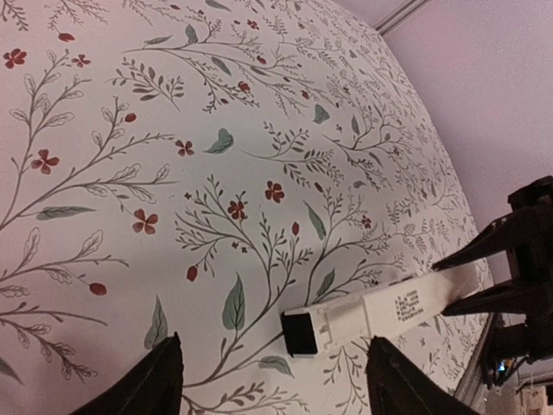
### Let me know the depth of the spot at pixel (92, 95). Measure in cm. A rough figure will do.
14 cm

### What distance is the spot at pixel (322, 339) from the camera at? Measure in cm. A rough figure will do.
15 cm

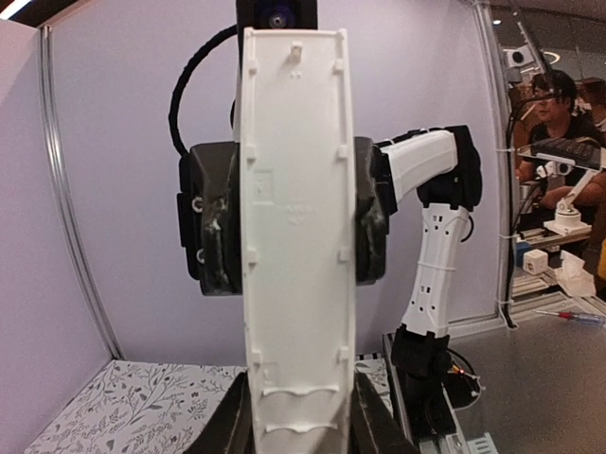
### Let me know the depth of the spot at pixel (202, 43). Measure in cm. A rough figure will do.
58 cm

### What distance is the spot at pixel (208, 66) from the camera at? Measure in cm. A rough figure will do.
59 cm

